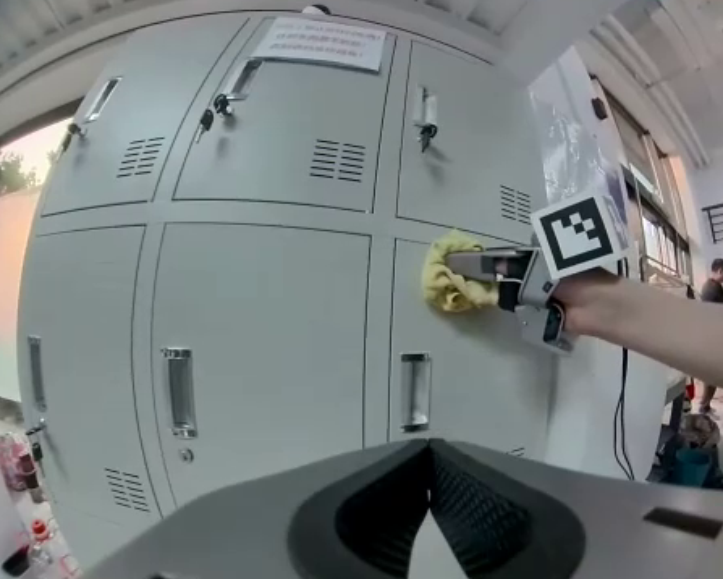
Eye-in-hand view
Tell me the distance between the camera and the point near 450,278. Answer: Roughly 0.292 m.
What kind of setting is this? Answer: It is an indoor room with a bank of grey metal lockers.
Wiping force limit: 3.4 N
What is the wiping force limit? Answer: 3.4 N
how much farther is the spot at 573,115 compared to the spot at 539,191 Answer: by 0.180 m
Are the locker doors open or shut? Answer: Shut
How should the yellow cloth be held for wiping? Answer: Grip it firmly in a bunch and press it lightly and flat against the surface.
